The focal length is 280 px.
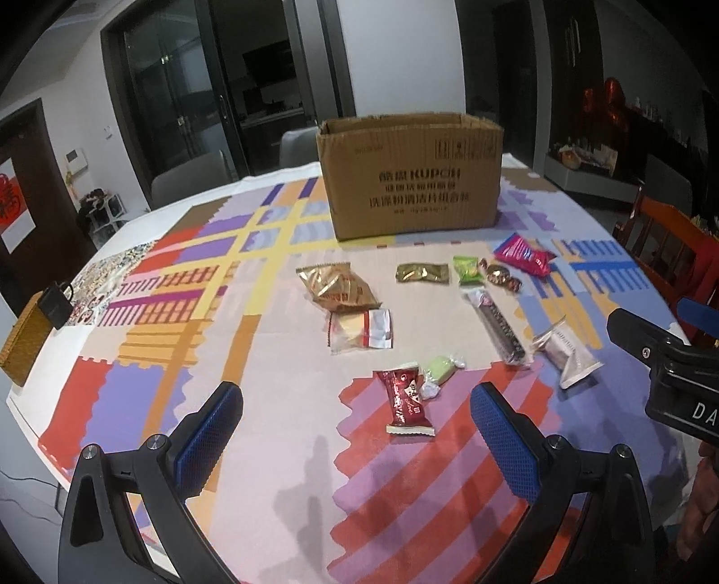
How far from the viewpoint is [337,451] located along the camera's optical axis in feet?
0.602

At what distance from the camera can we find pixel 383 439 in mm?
186

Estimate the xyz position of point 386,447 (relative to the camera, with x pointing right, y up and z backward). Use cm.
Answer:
(2.2, -10.3, -18.1)

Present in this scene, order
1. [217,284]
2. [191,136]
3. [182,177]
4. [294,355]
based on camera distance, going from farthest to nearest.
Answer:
1. [191,136]
2. [182,177]
3. [217,284]
4. [294,355]

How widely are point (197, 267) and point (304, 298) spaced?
231 mm

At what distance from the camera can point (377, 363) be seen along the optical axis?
0.234 metres

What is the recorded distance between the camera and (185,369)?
255mm

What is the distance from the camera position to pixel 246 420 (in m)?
0.208

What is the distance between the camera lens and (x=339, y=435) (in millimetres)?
192

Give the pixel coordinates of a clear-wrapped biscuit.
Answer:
[360,330]

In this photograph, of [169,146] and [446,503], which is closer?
[446,503]

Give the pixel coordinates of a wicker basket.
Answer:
[25, 342]

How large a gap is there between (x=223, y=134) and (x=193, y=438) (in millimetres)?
1842

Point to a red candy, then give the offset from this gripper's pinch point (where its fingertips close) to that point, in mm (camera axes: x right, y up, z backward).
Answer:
(405,402), offset (35, -35, -56)

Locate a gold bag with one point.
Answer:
(335,288)

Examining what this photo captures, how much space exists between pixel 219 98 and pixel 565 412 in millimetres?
1892

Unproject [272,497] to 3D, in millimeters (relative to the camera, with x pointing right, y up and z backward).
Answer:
(-61, -140, -160)

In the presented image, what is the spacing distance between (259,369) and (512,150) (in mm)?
3495

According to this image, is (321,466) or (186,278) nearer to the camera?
(321,466)

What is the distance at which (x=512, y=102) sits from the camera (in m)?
2.111

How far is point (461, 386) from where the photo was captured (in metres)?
0.206

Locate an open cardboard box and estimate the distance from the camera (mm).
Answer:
[411,175], 304 mm
